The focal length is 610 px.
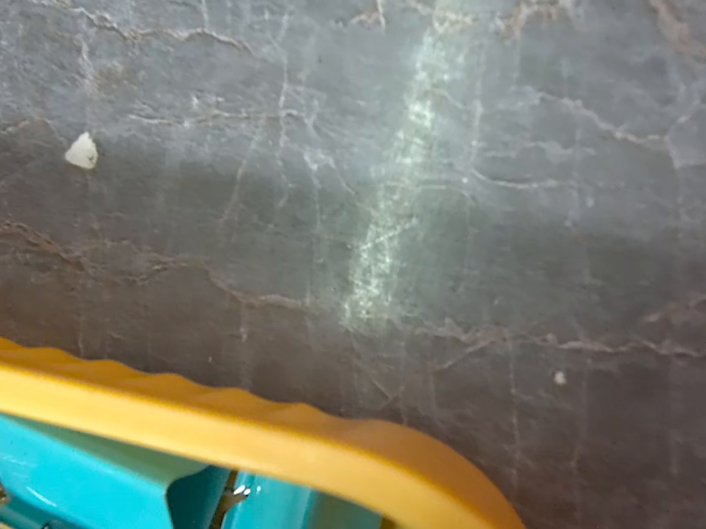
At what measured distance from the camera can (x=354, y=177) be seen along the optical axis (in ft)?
0.482

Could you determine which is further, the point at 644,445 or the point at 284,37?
the point at 284,37

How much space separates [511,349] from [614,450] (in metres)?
0.031

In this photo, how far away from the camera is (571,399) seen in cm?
13.2

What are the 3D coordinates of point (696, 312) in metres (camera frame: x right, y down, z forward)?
(0.074, 0.010, 0.126)

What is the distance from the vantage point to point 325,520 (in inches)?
4.38

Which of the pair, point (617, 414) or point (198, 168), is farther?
point (198, 168)

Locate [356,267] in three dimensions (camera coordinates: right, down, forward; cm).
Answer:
(0.2, 0.1, 14.6)

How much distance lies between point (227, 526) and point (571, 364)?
3.12 inches

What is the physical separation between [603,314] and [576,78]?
49 millimetres

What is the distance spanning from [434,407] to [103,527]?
0.074 metres

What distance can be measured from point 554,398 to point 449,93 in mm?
69

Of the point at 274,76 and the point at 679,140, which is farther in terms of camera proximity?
the point at 274,76

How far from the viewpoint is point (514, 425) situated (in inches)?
5.30

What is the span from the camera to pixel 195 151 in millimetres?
158

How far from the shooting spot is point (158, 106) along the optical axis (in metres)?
0.161

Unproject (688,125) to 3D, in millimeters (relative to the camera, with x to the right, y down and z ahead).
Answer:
(73, -28, 128)

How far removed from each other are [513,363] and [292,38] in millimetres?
90

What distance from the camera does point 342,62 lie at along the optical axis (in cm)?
14.9

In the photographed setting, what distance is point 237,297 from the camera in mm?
153

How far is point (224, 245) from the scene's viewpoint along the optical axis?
15.5 centimetres
